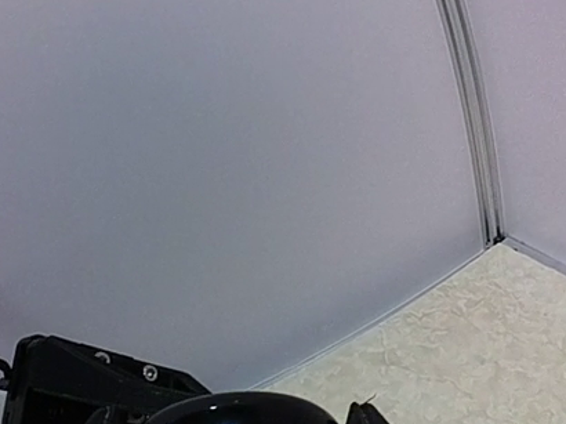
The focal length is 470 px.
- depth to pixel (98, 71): 49 centimetres
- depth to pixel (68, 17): 46 centimetres
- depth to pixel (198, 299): 63 centimetres
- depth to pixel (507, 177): 71 centimetres
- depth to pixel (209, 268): 62 centimetres
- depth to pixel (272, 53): 56 centimetres
